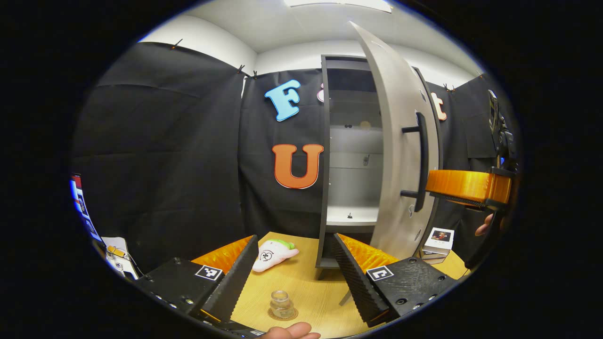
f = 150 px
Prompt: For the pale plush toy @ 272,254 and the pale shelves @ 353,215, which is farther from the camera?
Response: The pale plush toy

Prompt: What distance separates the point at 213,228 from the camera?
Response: 77.3 cm

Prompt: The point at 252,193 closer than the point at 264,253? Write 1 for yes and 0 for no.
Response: 0

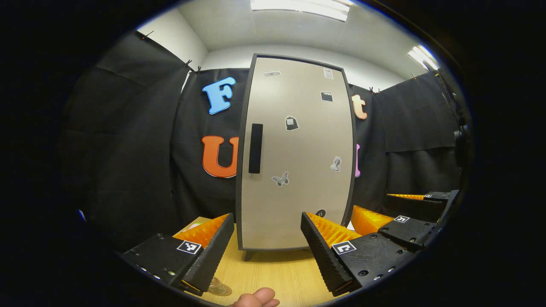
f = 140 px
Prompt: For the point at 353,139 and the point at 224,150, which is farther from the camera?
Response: The point at 224,150

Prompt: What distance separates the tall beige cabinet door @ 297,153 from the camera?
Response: 38.5 cm

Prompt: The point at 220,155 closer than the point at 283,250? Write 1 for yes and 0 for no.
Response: 0

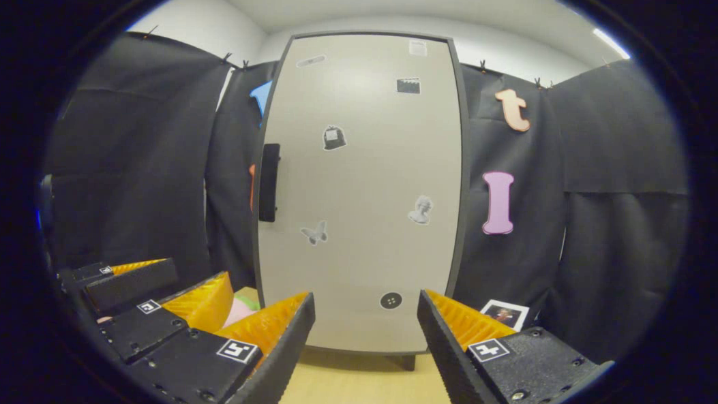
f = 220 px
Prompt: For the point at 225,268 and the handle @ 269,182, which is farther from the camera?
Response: The point at 225,268

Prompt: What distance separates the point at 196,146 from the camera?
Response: 81.8 cm

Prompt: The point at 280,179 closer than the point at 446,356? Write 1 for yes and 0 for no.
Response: 0

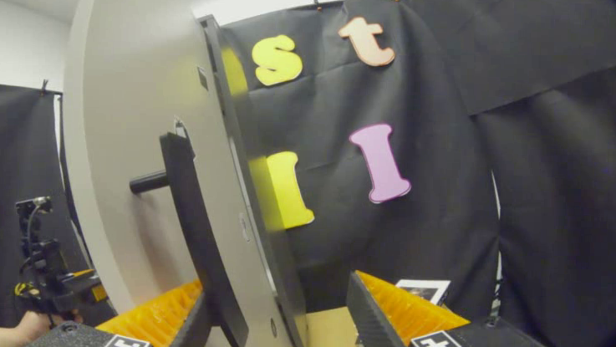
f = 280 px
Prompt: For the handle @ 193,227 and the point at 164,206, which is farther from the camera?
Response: The point at 164,206

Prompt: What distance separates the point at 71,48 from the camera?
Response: 8.6 cm

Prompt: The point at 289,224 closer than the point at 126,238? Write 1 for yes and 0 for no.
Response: 0

